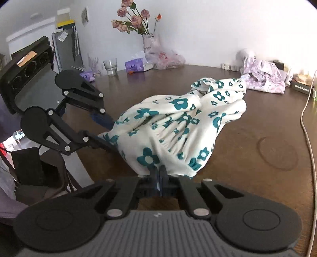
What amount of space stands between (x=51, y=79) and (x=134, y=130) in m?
0.153

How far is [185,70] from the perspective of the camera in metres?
0.694

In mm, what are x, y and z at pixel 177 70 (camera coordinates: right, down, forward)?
(90, -323, 697)

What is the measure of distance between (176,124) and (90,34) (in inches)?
94.74

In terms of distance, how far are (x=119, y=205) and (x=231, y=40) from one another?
2.764ft

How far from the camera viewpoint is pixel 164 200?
0.477 feet

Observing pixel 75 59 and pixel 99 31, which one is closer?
pixel 99 31

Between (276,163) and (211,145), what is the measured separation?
0.347ft

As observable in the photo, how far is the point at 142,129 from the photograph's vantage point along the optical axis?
174 millimetres

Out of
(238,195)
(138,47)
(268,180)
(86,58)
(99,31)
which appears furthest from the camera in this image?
(86,58)

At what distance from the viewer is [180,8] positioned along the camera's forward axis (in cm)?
65.9

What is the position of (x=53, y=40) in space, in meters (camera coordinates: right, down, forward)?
(-2.098, -1.876, 1.915)

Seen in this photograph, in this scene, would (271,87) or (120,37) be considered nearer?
(271,87)

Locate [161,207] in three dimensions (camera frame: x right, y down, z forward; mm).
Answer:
(2, 76, 140)

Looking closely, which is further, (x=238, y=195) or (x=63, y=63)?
(x=63, y=63)

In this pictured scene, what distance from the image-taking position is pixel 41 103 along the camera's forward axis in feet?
0.503

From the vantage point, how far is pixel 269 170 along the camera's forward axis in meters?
0.151

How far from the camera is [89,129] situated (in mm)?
306

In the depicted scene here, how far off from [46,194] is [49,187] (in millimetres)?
50

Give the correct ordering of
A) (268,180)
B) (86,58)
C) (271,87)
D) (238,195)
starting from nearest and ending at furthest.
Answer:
(238,195), (268,180), (271,87), (86,58)

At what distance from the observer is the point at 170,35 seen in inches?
32.64

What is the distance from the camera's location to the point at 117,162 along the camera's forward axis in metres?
0.206

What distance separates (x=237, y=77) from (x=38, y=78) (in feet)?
2.133
